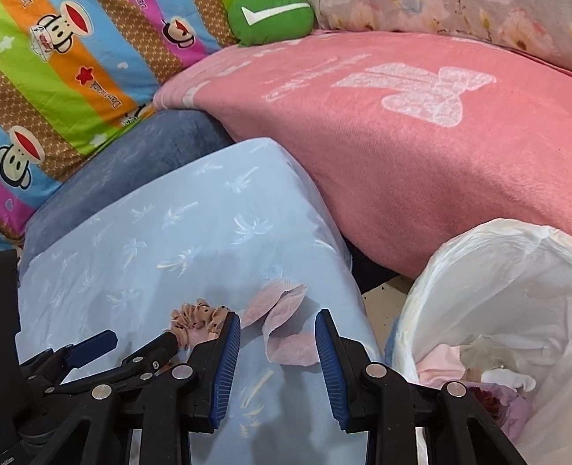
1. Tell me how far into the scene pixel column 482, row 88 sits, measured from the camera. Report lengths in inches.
11.8 in
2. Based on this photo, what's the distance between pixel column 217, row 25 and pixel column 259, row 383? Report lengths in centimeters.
123.1 cm
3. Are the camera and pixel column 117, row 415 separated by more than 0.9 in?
Yes
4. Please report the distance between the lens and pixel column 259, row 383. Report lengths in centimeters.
17.2 cm
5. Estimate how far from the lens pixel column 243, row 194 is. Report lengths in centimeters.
32.7 cm
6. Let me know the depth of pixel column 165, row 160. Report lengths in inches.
25.2 in
